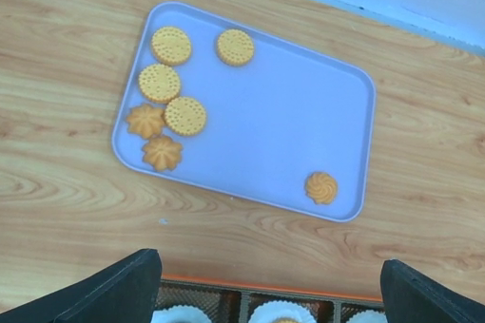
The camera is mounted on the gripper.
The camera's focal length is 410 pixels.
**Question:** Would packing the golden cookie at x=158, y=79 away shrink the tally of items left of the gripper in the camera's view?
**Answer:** Yes.

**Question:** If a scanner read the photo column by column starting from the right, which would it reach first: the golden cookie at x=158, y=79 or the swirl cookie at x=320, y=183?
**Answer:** The swirl cookie.

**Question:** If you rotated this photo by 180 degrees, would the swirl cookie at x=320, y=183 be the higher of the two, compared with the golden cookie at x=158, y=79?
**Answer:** Yes.

